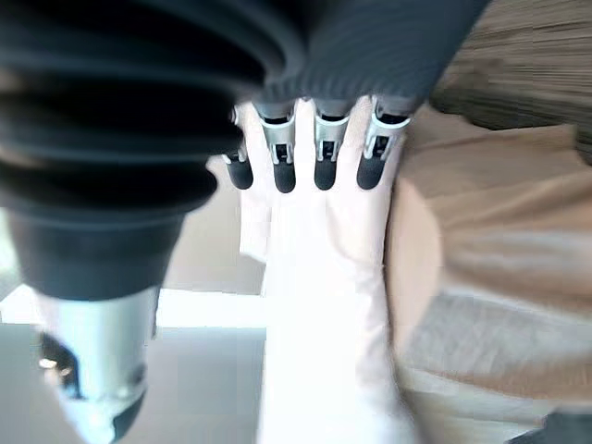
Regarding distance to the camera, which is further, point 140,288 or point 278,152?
point 278,152

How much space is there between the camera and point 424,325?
0.302 meters

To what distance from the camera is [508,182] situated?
30.8 centimetres

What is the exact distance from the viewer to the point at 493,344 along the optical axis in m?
0.280

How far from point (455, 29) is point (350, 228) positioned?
35.9 cm

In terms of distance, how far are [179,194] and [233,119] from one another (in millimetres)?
24

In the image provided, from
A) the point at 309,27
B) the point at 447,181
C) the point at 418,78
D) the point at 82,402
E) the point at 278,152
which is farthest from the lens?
the point at 447,181

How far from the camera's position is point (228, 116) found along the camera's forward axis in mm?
66

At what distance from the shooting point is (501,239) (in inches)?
10.77

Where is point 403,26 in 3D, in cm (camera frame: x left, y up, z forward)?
(-2.7, 4.7, 6.5)

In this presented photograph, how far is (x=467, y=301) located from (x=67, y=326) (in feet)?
1.038

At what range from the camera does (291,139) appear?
16.1cm

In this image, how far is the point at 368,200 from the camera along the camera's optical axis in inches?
15.95

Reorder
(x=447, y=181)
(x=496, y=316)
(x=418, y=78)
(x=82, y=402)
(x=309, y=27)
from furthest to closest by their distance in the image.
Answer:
1. (x=447, y=181)
2. (x=496, y=316)
3. (x=82, y=402)
4. (x=418, y=78)
5. (x=309, y=27)

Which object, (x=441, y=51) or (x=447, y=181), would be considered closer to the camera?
(x=441, y=51)

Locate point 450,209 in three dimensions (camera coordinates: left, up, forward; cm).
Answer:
(-18.3, 2.9, 31.7)

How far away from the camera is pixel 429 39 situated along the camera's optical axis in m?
0.069

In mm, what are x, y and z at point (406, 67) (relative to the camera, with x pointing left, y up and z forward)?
(-33, 45, 78)

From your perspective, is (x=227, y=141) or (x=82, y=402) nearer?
(x=227, y=141)

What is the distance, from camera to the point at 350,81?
8.3 centimetres

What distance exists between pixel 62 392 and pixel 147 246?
0.205 feet

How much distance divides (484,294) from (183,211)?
30.5cm

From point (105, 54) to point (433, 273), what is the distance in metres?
0.315
